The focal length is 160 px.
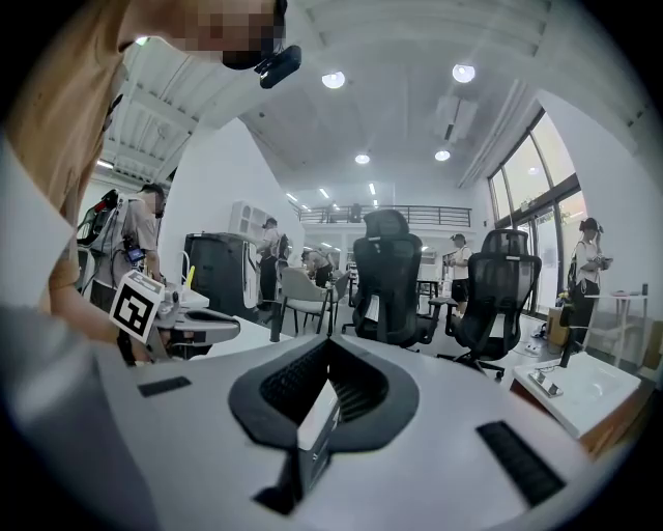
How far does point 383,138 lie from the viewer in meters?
4.137

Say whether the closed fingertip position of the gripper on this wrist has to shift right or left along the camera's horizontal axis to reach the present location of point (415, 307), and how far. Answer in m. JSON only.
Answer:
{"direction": "right", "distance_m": 0.494}

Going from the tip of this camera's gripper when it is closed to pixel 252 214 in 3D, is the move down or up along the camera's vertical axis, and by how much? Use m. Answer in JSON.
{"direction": "up", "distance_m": 0.982}

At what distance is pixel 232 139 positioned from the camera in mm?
2186

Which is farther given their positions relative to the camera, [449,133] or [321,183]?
[321,183]

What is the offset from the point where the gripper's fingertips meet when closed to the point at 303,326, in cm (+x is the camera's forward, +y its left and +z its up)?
(184.0, 37.0, -79.6)

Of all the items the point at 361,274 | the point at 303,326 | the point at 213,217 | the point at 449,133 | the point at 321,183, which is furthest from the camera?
the point at 321,183

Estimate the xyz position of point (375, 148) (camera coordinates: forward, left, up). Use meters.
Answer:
(4.591, -1.494, 3.849)

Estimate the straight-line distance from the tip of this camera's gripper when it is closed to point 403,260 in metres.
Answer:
0.810

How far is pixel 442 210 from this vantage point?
456.4 centimetres

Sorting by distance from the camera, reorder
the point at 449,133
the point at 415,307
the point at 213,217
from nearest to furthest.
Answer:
the point at 415,307
the point at 213,217
the point at 449,133

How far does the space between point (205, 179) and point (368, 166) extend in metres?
5.413

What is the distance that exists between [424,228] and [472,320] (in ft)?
15.212

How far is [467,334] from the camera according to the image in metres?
0.777

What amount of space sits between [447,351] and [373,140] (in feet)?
18.865

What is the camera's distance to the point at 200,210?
1.912 m

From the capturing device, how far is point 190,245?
130.4 cm

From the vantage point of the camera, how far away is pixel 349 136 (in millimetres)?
4332

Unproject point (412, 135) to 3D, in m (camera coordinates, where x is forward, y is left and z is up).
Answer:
(3.685, -2.459, 3.827)

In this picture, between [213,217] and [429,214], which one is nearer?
[213,217]

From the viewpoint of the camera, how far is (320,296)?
51.95 inches

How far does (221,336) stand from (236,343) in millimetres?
463

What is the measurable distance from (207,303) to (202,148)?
2.363 meters

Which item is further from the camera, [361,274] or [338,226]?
[338,226]

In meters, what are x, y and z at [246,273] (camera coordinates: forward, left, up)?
(1.576, 0.932, -0.130)

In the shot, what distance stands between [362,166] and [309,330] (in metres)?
5.926

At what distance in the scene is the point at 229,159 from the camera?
2.234 metres
